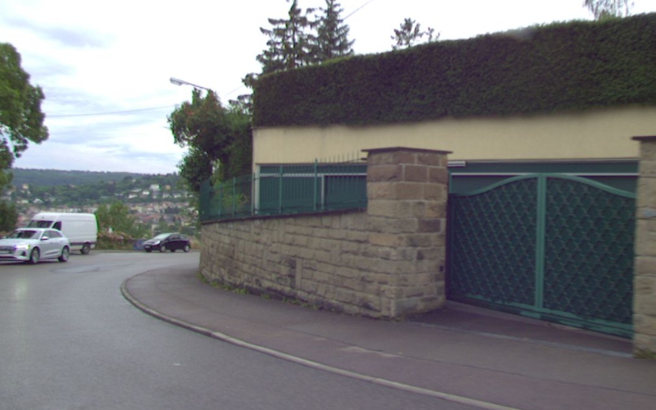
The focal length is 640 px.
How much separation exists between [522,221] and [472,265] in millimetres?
1256

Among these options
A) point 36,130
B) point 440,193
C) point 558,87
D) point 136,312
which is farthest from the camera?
point 36,130

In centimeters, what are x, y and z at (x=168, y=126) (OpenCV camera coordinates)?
(-532, -257, 2184)

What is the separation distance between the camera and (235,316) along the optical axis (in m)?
13.1

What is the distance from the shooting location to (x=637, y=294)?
792 cm

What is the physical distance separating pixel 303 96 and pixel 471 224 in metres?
8.39

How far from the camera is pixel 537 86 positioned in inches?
513

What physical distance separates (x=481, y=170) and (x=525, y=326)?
17.1ft

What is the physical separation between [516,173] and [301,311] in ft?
17.8

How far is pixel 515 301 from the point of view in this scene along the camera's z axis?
963 centimetres

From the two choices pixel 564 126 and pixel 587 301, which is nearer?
pixel 587 301

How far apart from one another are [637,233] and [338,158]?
9794 millimetres

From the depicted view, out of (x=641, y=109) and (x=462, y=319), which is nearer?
(x=462, y=319)

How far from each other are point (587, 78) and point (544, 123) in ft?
4.15

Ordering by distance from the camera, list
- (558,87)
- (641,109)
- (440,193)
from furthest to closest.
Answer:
(558,87), (641,109), (440,193)

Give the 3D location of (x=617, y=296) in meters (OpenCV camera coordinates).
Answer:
(3.78, 1.16, 8.21)

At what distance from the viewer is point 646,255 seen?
784 centimetres

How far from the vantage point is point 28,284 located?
82.2ft

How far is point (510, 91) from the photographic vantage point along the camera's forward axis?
13.4 m

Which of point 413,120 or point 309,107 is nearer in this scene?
point 413,120

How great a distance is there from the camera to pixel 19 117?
35158mm

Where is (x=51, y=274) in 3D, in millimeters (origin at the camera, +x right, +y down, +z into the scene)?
(-13187, 3253, 31579)

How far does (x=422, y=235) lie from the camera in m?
10.3
